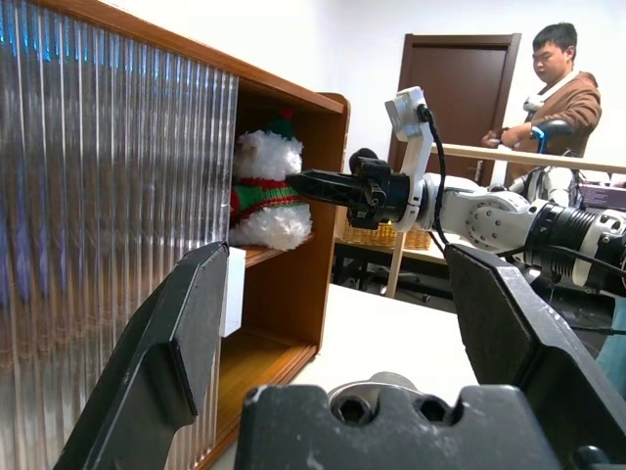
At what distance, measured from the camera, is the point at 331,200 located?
411 millimetres

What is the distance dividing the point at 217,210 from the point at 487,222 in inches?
9.97

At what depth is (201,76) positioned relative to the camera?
0.24 m

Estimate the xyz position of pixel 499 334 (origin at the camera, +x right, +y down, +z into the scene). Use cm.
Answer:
(3.8, 2.0, 8.0)

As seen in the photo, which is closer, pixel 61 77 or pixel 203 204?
pixel 61 77

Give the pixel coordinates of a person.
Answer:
(558, 88)

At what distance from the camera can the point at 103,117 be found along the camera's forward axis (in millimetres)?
186

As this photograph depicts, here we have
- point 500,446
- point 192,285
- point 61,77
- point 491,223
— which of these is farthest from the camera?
point 491,223

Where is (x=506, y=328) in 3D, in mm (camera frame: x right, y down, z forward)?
(38, 18, 77)

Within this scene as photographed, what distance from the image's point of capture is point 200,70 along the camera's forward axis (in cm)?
24.0

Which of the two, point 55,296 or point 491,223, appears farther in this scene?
point 491,223

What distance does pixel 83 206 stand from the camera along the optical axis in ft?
0.62

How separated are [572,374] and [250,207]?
36.4cm

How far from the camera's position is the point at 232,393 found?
1.326 feet

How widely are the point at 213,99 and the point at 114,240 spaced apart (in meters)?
0.11

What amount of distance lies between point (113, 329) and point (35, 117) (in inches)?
4.63

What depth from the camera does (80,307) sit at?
198 mm

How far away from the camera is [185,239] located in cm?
25.4
